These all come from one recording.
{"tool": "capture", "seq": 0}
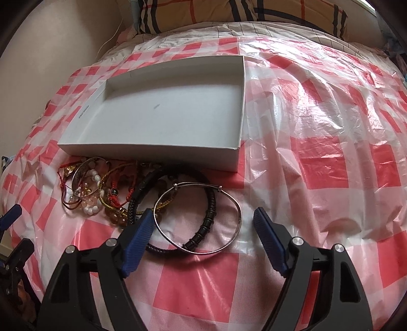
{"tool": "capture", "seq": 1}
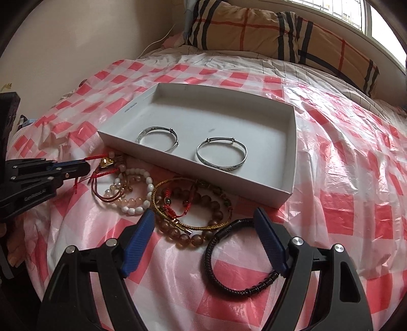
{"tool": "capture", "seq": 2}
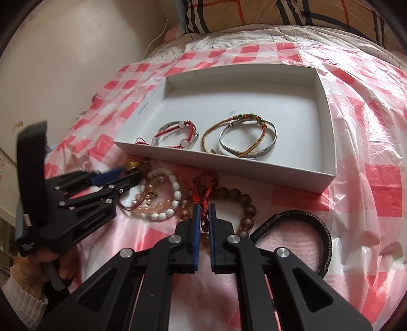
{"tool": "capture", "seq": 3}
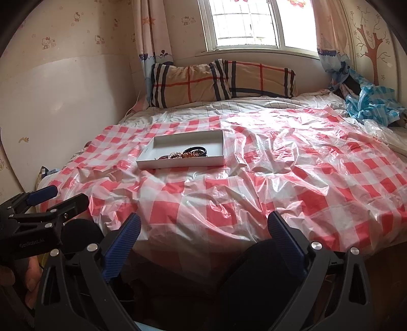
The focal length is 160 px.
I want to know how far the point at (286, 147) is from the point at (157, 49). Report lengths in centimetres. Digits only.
128.4
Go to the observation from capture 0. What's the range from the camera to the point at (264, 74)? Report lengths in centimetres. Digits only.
19.4
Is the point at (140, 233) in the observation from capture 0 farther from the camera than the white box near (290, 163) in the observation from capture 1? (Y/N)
N
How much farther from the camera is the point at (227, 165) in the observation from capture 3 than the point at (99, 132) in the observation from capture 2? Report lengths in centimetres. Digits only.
14.2
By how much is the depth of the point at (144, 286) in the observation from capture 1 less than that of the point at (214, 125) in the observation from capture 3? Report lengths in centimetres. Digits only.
64.9
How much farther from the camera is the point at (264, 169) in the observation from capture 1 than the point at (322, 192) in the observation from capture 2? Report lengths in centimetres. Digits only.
8.0
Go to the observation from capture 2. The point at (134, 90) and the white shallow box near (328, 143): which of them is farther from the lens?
point at (134, 90)
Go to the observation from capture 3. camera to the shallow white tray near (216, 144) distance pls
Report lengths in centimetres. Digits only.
56.6
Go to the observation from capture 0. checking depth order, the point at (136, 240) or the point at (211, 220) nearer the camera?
point at (136, 240)
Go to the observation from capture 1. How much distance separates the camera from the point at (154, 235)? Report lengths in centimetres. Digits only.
13.8
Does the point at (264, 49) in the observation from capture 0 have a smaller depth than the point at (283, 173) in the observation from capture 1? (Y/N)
N
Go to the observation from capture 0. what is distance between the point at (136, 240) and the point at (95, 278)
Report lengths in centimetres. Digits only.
8.5
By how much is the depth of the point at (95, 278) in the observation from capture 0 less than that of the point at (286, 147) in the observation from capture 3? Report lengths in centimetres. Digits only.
35.6
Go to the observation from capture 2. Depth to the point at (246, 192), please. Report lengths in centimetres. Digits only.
14.1
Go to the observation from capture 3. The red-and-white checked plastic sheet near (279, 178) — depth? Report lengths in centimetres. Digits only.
35.3
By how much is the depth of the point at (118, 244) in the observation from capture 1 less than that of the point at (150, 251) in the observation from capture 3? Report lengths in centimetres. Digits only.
19.4
